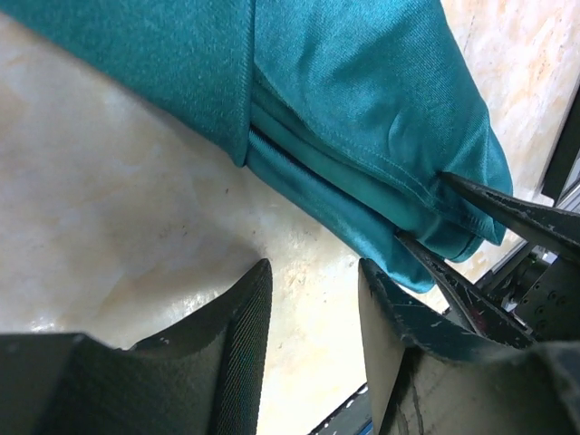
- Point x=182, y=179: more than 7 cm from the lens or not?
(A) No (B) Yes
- (B)
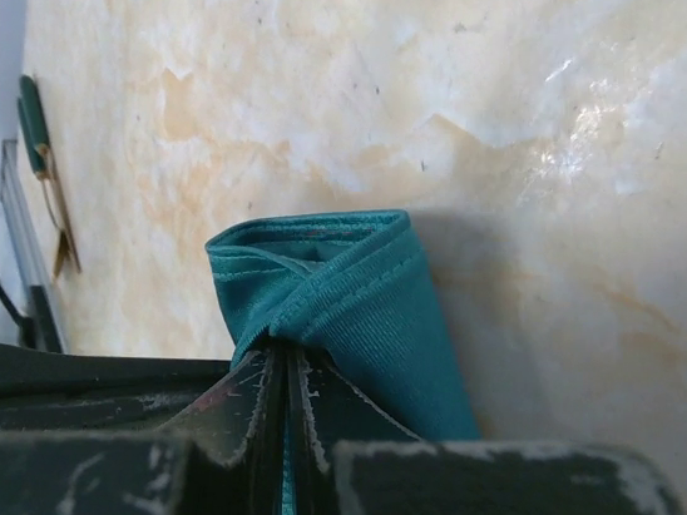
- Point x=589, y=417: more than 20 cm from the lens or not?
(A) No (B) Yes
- (A)
